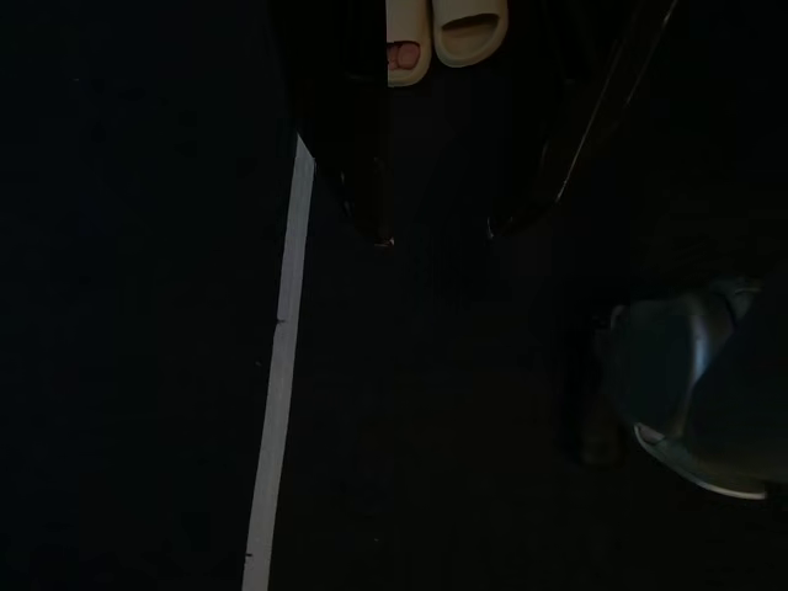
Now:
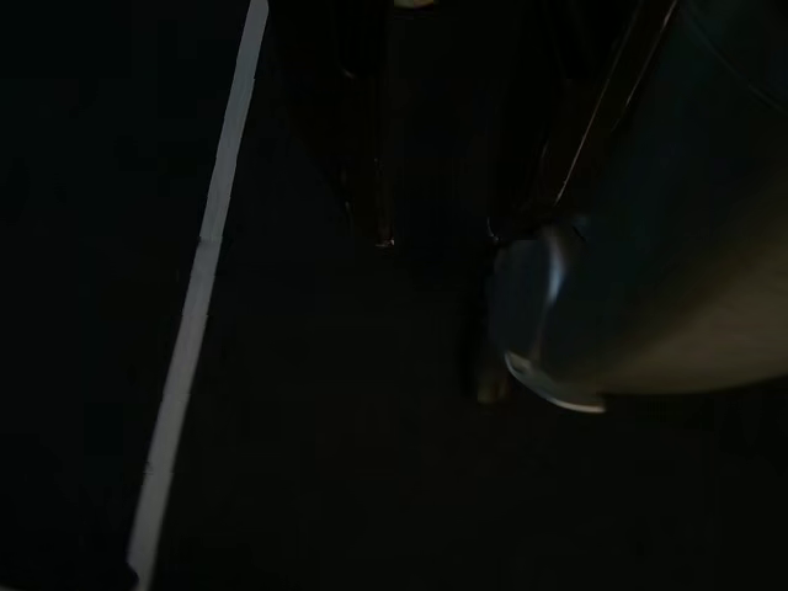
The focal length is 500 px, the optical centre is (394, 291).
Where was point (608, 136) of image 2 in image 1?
on the gripper
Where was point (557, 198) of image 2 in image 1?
on the gripper
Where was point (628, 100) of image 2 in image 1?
on the gripper
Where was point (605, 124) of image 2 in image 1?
on the gripper
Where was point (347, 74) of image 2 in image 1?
on the gripper
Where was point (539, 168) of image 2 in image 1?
on the gripper
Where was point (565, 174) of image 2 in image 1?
on the gripper
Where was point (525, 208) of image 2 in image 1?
on the gripper
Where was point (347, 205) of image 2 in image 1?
on the gripper
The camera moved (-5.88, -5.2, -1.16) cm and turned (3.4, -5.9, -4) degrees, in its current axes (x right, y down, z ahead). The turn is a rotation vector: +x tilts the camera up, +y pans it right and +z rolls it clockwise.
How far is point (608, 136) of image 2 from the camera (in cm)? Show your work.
In image 1: it moves with the camera, so can't triangulate
Estimated depth ≈ 6.9 cm
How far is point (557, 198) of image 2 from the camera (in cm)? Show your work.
In image 1: it moves with the camera, so can't triangulate
Estimated depth ≈ 8.1 cm
